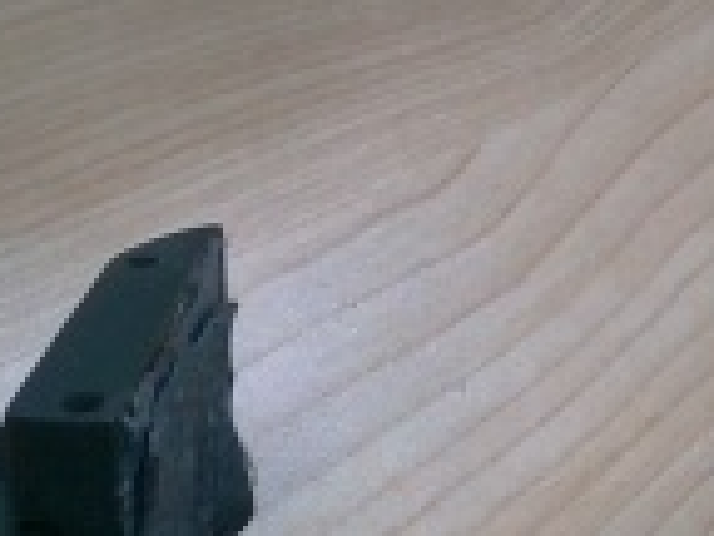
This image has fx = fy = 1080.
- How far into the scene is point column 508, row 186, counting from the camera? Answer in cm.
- 17.2 cm, roughly.
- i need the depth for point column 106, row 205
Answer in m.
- 0.148 m from the camera.
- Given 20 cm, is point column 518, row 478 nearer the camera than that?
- Yes.
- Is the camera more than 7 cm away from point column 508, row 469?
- Yes.
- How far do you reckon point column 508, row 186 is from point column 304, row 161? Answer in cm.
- Approximately 3.4 cm.
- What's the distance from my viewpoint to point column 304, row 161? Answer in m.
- Roughly 0.162 m from the viewpoint.
